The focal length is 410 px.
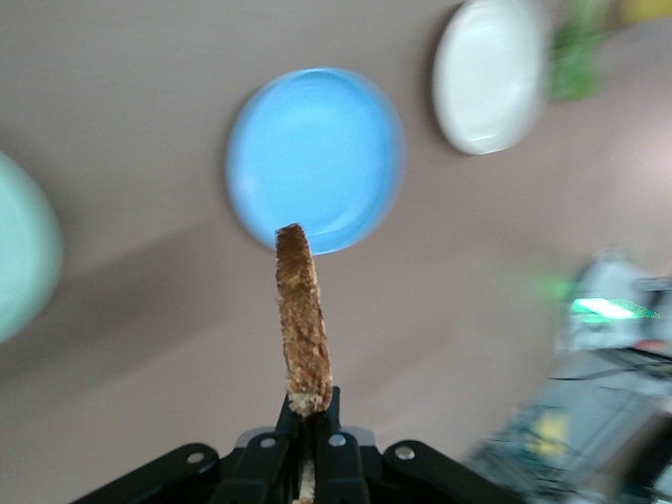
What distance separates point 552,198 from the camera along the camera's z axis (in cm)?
77.0

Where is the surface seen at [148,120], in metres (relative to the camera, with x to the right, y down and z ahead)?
(-0.172, -0.123, 0.364)

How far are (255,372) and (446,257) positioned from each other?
341 mm

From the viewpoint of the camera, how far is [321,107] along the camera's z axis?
0.441 m

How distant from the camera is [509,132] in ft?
1.992

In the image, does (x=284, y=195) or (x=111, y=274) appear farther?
(x=284, y=195)

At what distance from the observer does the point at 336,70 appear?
445 millimetres

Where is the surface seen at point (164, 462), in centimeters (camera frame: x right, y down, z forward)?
(-4.7, 5.5, 10.7)

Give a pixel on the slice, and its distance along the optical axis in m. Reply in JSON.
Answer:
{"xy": [302, 314], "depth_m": 0.131}

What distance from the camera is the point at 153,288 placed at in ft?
1.352

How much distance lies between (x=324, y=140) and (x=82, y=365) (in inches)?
13.42

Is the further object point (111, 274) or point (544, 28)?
point (544, 28)

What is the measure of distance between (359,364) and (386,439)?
0.194 meters

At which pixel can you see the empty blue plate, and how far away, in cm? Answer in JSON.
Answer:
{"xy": [316, 159], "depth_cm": 45.8}

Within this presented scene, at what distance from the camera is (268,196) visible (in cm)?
43.9

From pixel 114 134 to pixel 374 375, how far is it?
0.482 m

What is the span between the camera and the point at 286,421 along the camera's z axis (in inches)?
5.20

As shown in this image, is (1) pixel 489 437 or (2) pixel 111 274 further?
(1) pixel 489 437

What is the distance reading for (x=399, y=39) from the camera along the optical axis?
1.570 feet
